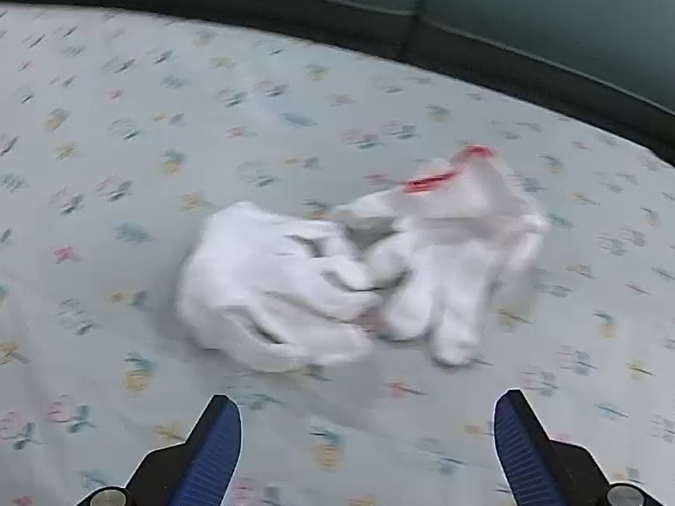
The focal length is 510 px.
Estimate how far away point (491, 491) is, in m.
0.227
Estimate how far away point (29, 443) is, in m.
0.187
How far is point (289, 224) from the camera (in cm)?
26.8
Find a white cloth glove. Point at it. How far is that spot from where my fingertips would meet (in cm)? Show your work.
Where the fingertips would meet: pixel (363, 399), depth ~ 13.1 cm
White cloth glove: pixel (273, 291), depth ~ 22.7 cm
Ahead = object depth - fingertip depth = 22.7 - 13.1 = 9.6 cm
Right of the fingertips ~ -4.1 cm
Down from the fingertips ~ -2.4 cm
Total distance = sqrt(ahead**2 + right**2 + down**2) = sqrt(9.6**2 + (-4.1)**2 + (-2.4)**2) = 10.7 cm
